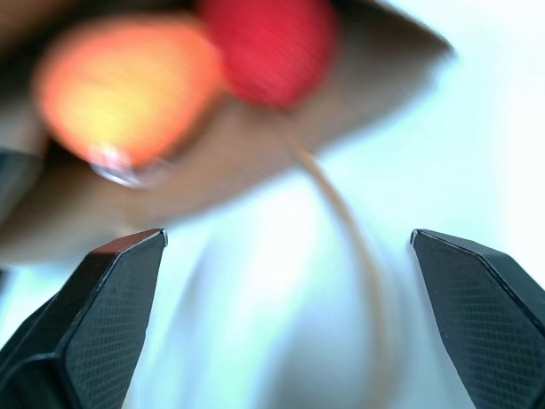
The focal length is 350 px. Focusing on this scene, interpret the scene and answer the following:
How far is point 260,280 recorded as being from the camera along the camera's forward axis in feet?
0.402

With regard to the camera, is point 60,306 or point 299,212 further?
point 299,212

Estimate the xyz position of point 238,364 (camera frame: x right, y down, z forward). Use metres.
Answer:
(-0.011, 0.051, 0.112)

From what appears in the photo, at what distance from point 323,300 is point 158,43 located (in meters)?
0.111

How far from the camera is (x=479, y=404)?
0.071 m

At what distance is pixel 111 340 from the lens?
6.7cm

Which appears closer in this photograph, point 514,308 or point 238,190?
point 514,308

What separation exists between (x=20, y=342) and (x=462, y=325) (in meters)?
0.085

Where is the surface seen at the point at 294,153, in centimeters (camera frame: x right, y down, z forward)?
(0.9, -2.0, 13.8)

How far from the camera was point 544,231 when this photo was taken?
0.335 ft

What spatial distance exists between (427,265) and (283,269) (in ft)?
0.152

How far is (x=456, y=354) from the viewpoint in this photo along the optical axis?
0.078 meters

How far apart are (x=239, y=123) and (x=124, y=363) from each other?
0.100 meters

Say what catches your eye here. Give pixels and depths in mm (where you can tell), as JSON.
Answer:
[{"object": "red toy", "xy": [268, 45]}, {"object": "orange toy", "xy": [121, 91], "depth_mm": 131}]

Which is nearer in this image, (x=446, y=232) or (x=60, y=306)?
(x=60, y=306)

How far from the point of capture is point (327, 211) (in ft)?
0.407

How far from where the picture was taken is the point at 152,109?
13.4 centimetres

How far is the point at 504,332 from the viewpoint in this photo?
0.213ft
